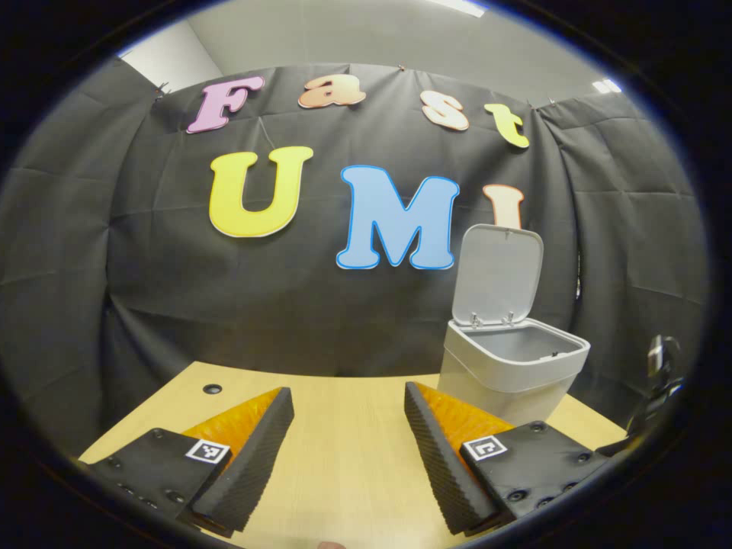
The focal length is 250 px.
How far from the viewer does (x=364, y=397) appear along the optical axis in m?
0.592

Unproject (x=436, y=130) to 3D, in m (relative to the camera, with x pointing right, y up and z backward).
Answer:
(0.236, 0.517, -0.630)

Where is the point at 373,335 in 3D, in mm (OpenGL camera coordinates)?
(23, -203, -692)

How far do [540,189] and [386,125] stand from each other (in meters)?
0.591

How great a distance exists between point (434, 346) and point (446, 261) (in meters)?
0.302

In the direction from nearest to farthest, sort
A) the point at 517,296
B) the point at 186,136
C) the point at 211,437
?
the point at 211,437 → the point at 517,296 → the point at 186,136

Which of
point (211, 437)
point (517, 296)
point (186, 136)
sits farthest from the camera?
point (186, 136)

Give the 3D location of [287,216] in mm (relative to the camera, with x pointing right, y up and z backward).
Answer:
(-212, 182, -621)

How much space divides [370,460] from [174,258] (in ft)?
2.645

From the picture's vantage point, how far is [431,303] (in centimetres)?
70.1

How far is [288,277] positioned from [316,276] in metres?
0.079

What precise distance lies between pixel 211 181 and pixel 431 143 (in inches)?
26.90

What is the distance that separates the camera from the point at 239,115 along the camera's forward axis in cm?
56.8

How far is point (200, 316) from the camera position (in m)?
0.621

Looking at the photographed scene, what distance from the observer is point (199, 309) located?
0.618 m

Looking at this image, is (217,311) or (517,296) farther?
(217,311)

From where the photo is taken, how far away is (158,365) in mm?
613

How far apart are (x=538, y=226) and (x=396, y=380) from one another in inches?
29.50

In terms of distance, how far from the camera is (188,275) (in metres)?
0.602

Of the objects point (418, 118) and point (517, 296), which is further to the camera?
point (418, 118)

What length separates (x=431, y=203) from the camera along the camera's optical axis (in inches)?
25.34

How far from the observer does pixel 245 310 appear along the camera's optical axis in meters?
0.637
